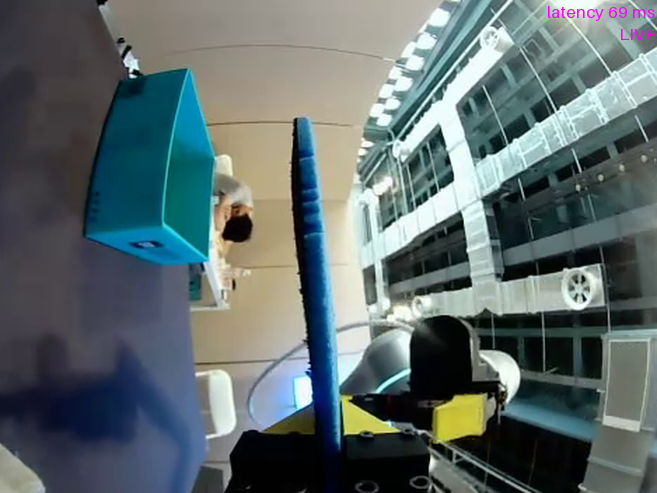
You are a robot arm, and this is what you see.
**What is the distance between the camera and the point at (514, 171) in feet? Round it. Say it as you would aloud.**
twelve feet

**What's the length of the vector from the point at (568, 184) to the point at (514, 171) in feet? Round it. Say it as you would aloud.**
three feet

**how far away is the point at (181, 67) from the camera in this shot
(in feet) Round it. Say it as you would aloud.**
five feet

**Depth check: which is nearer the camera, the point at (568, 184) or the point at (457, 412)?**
the point at (457, 412)

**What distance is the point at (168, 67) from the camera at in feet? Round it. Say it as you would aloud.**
five feet

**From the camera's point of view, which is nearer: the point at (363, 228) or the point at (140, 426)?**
the point at (140, 426)

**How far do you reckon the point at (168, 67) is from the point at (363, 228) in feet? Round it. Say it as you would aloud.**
twenty-one feet

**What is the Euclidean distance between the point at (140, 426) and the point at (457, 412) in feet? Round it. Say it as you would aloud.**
two feet

